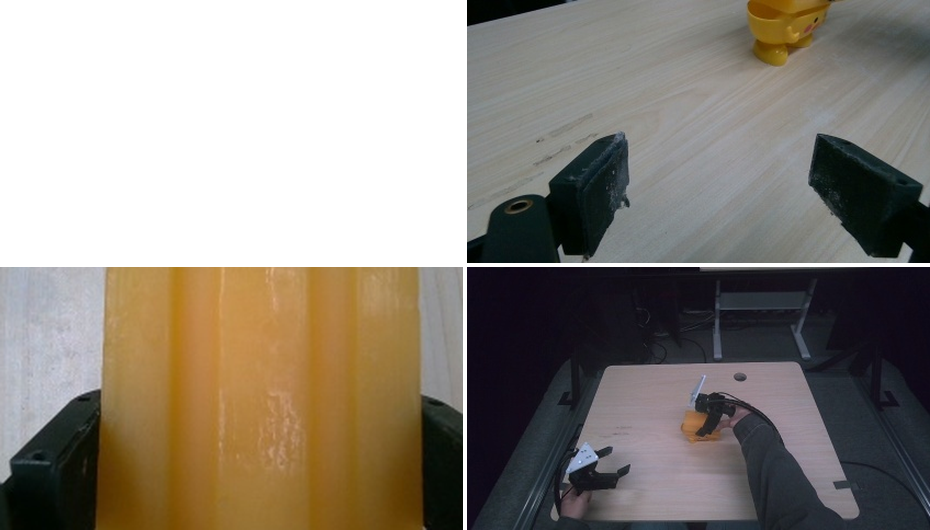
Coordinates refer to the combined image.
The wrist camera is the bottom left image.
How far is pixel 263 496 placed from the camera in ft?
0.237

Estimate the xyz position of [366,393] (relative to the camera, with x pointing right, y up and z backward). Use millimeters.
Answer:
(26, 1, -75)

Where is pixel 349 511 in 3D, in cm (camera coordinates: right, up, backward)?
(2.2, -2.2, -7.5)

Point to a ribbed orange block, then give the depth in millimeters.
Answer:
(262, 408), 73 millimeters

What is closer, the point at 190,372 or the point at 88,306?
the point at 190,372

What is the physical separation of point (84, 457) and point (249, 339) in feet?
0.127

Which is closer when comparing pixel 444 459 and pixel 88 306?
pixel 444 459

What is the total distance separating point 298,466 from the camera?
73 millimetres

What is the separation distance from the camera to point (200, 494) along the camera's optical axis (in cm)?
7.3

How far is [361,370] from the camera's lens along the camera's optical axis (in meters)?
0.075

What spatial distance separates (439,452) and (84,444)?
0.224ft

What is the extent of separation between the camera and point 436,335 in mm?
182

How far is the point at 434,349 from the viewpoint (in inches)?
7.14

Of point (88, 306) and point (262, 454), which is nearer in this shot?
point (262, 454)

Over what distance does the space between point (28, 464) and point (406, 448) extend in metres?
0.069

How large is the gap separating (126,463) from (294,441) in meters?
0.033

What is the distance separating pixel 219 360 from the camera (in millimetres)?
73

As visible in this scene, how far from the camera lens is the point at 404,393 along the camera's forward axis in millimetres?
76
